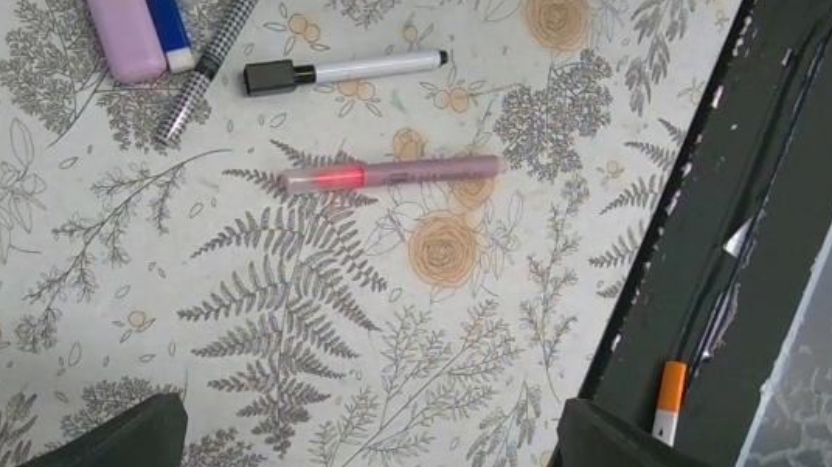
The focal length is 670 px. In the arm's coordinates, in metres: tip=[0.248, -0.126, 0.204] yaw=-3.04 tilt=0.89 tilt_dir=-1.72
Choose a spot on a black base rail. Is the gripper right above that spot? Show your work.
Black base rail: at (809, 101)
Going straight down, the gripper lands at: (264, 354)
Offset right in the image: about 0.343 m
Offset up in the image: about 0.156 m
Image right, in the arm's axes = (cos(yaw), sin(yaw)) = (cos(-3.04), sin(-3.04)) = (-0.995, -0.101)
Image up, in the arm's axes = (-sin(yaw), cos(yaw)) = (0.101, -0.995)
Move = offset right * image right + offset up * image up = 0.343 * (-0.995, -0.101) + 0.156 * (0.101, -0.995) = (-0.326, -0.190) m
New position = tip + move = (0.248, -0.126) + (-0.326, -0.190) = (-0.078, -0.316) m
Length of the move = sqrt((-0.326)^2 + (-0.190)^2) = 0.377 m
Lined up (within 0.02 m)? 0.377 >= 0.02, so no
